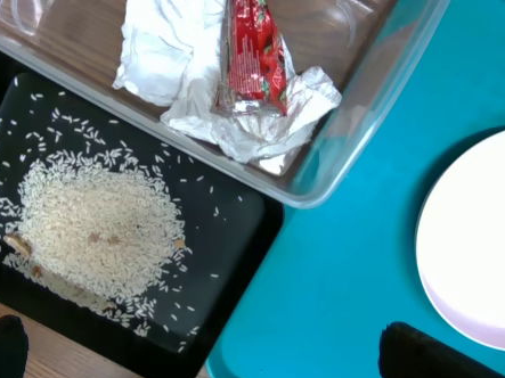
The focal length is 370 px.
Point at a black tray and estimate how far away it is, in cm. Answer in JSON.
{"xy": [149, 354], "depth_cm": 33.3}
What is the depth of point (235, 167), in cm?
26.2
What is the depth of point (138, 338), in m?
0.339
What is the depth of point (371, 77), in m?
0.248
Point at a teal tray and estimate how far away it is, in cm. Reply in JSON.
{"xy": [334, 286], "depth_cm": 32.7}
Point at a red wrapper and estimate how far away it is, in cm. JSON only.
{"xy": [251, 92], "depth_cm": 26.8}
